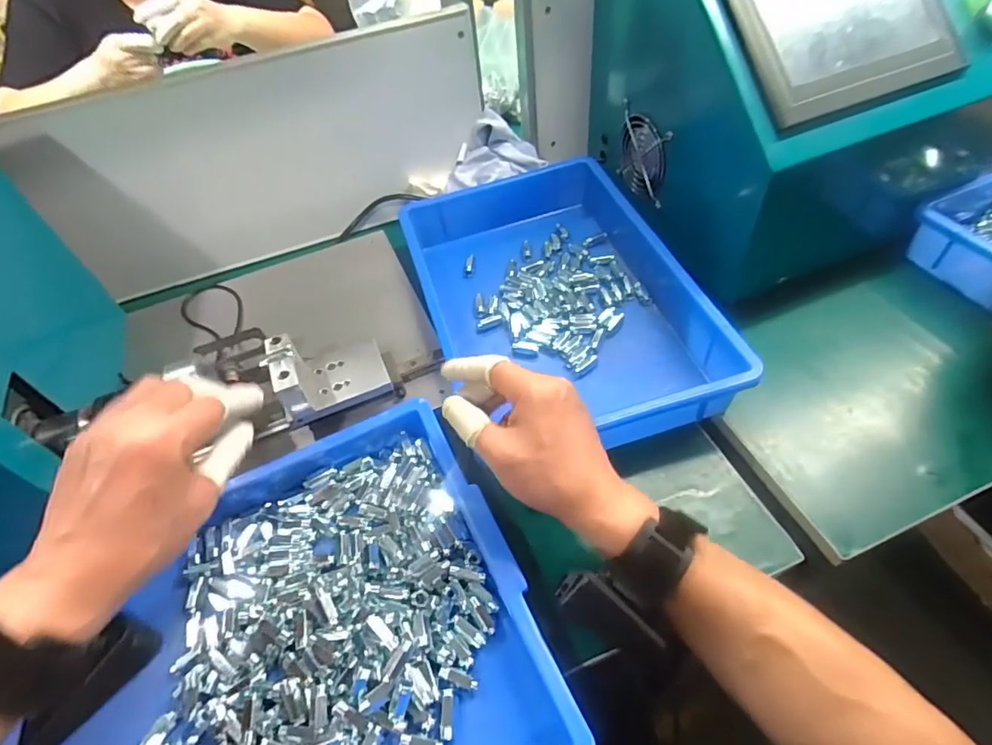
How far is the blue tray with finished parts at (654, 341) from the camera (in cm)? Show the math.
Opposite edges: (466, 189), (667, 432)
Real size ~ 32.5 cm
Size in pixels = sqrt((667 - 466)**2 + (432 - 189)**2) = 315 px
Focal length ~ 540 px
Depth = focal length * real size / size in pixels = 540 * 32.5 / 315 = 55.7 cm
